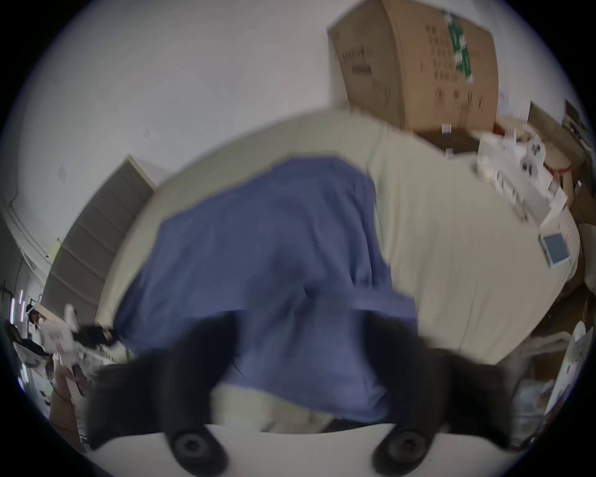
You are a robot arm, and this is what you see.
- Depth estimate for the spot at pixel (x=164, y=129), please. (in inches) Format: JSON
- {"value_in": 30.5}
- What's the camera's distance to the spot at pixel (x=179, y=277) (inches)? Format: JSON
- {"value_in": 13.1}
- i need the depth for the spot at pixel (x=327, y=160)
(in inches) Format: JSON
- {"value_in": 16.3}
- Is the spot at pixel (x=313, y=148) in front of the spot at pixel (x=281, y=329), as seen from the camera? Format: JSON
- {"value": false}
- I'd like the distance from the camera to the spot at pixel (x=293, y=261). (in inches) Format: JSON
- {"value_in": 10.2}
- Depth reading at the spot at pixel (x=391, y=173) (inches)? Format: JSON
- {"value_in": 12.6}
